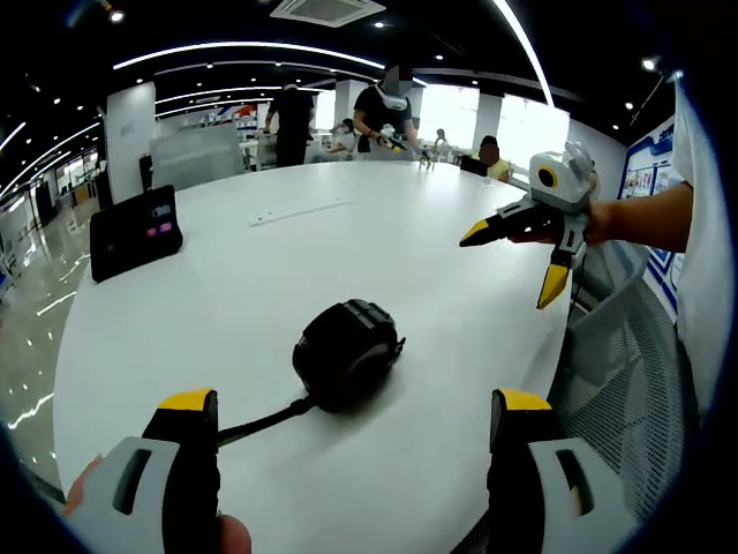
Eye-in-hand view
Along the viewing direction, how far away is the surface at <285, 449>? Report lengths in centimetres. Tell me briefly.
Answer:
Approximately 15.7 centimeters.
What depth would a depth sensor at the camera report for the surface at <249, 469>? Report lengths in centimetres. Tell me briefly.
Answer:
Around 13.6 centimeters.
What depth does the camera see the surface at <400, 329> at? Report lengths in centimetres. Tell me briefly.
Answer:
28.2 centimeters from the camera.
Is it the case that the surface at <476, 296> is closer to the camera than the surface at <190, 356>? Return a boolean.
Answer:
false
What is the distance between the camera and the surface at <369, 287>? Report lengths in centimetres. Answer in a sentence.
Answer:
The camera is 34.2 centimeters from the surface at <369, 287>.
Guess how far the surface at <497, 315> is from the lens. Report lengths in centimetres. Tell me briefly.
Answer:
Estimated at 31.4 centimeters.
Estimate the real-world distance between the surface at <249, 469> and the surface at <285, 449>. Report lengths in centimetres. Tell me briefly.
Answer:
~3.7 centimeters
